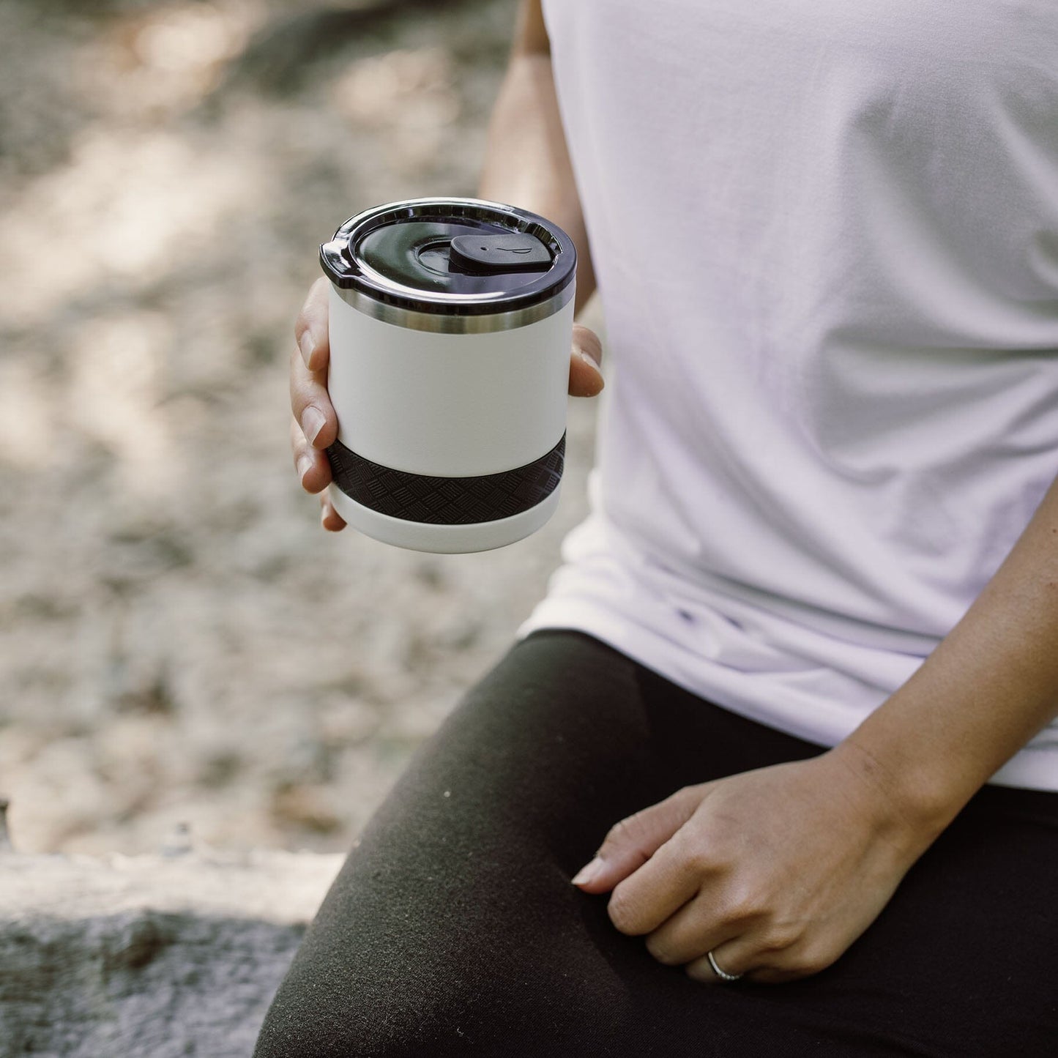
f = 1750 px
What's the distance to pixel column 796, row 510 from the camera position? Roughly is fine.

Somewhere near 77 centimetres.

What's the distance to the insulated tumbler at column 449, row 373 from the camera position? Roughly is fine.

Somewhere near 61 centimetres.

What's the distance to the black tumbler lid from the camera position? Roughly is fine.

Somewhere near 62 centimetres.

What's the distance to pixel column 851, row 843 from the camera position? Roughly is fine.

Somewhere near 71 centimetres.

What's the distance to pixel column 419, row 265 from the camera position? Roughly is fine.

Somewhere near 62 centimetres.

What's the distance to pixel column 1034, row 488 from the camera position? Roughly is fine.

Somewhere near 75 centimetres.

How long would a straight line from the black tumbler lid at column 451, row 257 to the insulated tumbler at column 449, row 373 be? Roughly is fine.

It comes to 4 centimetres.

How far is it from pixel column 419, row 265 over to pixel column 796, row 510? Roughly is fine.

Estimated: 23 centimetres.

